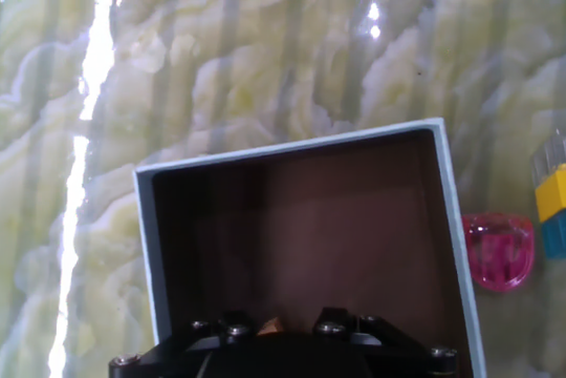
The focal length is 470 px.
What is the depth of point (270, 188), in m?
0.287
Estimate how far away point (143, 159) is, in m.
0.300
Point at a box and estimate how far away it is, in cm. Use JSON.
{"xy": [297, 227], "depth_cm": 28.5}
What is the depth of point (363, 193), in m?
0.281
